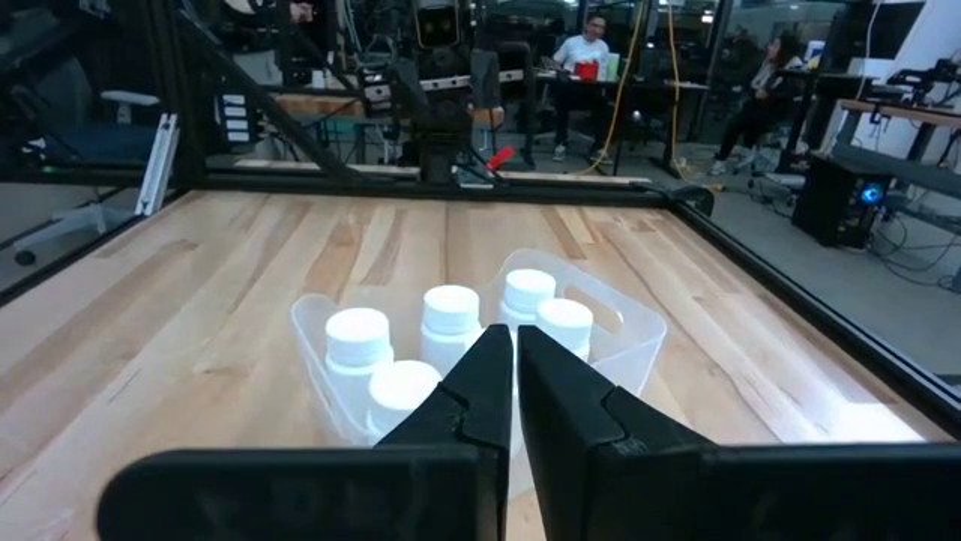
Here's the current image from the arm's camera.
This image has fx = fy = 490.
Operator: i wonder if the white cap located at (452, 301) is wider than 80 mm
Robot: Nope
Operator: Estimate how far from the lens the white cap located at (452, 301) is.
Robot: Looks like 319 mm.
